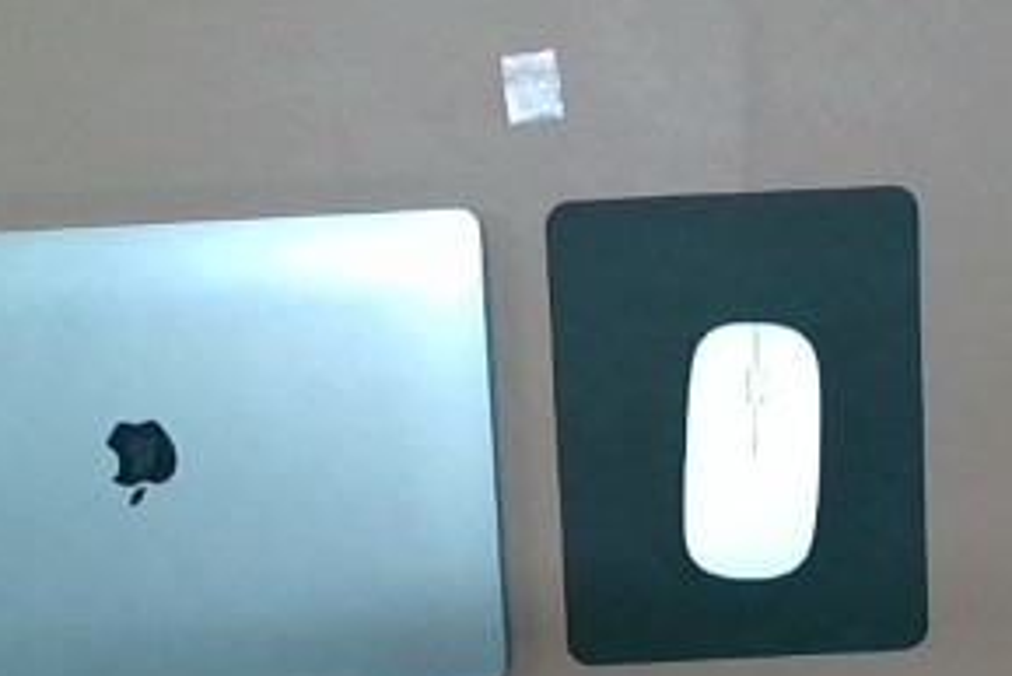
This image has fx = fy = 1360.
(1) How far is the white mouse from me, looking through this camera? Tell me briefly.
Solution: About 60.1 cm from the camera.
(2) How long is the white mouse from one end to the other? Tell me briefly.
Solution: Roughly 11.4 cm at its longest.
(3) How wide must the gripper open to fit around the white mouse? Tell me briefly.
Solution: 5.9 cm or so.
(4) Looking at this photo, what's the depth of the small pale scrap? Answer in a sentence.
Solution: That's 58.8 cm.
